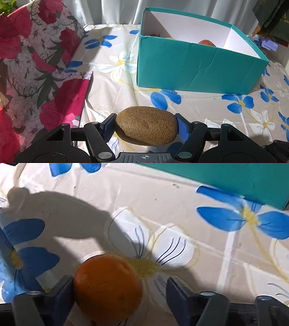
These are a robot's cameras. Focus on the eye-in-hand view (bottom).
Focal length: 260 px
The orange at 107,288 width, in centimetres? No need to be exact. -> 3 cm
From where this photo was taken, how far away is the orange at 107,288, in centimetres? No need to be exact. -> 12 cm
